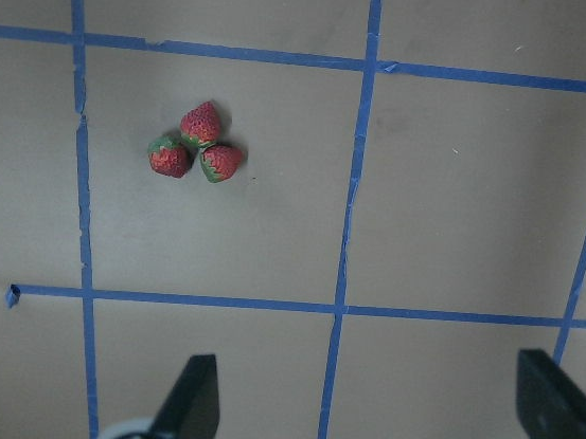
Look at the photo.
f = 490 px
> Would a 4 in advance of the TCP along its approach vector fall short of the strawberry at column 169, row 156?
yes
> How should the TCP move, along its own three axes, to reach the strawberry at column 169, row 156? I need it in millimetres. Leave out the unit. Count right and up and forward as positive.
-147, 57, 257
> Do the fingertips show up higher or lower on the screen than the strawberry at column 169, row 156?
lower
